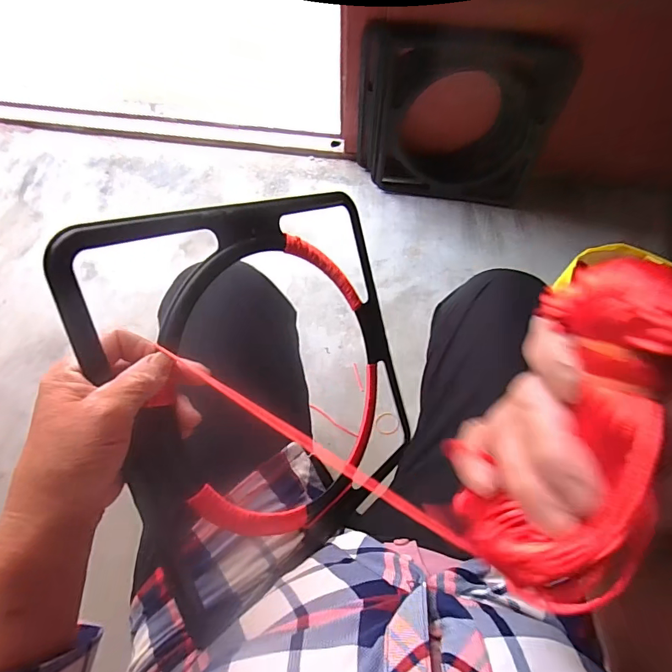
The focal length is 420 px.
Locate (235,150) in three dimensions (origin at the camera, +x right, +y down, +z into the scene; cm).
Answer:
(-24.0, -44.3, 101.6)

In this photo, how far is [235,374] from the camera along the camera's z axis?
2.483ft

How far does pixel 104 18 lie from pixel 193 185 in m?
1.003

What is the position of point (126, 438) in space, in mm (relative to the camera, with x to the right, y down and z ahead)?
(-126, 62, 256)

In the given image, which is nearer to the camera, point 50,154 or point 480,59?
point 480,59

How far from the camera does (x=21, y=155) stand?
1.026 m

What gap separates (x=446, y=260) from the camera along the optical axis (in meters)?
0.929

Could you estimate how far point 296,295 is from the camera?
0.893m

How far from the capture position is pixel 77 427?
0.235 metres

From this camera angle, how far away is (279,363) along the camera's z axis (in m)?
0.779

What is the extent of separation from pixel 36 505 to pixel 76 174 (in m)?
1.024

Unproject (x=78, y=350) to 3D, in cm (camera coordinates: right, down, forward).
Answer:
(-15.8, 0.9, 26.1)

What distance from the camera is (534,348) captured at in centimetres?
18.4

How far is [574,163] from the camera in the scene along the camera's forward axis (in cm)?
92.2

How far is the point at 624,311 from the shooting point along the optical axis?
6.05 inches

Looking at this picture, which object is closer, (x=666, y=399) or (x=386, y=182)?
(x=666, y=399)

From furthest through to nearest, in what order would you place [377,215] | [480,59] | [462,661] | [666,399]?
[377,215], [480,59], [462,661], [666,399]

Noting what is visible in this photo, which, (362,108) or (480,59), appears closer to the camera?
(480,59)

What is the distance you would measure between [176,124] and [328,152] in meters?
0.402

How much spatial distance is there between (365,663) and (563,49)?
884 mm

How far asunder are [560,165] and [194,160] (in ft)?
2.735

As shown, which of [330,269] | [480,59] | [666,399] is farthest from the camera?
[480,59]

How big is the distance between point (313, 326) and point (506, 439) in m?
0.693
